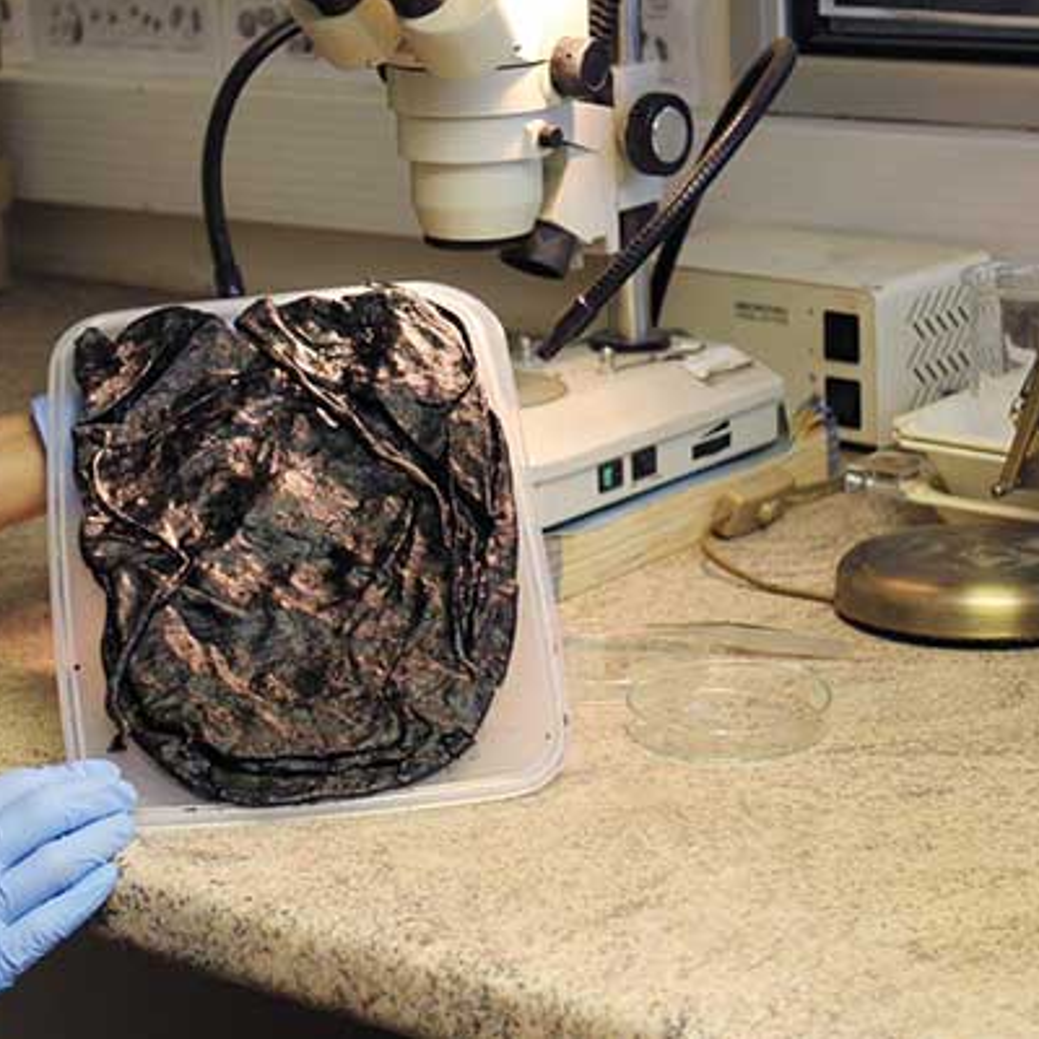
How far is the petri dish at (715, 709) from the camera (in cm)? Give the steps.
Edges: (627, 709), (829, 709)
Actual size ≈ 12.0 cm
Size in pixels = 829 - 627 = 202 px
Focal length ≈ 2570 px
Distance from the camera = focal length * actual size / size in pixels = 2570 * 12.0 / 202 = 152.7 cm
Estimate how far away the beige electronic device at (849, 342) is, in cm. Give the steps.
Edges: (663, 311), (980, 354)
Actual size ≈ 24.8 cm
Size in pixels = sqrt((980 - 663)^2 + (354 - 311)^2) = 320 px
Distance from the camera = focal length * actual size / size in pixels = 2570 * 24.8 / 320 = 199.2 cm
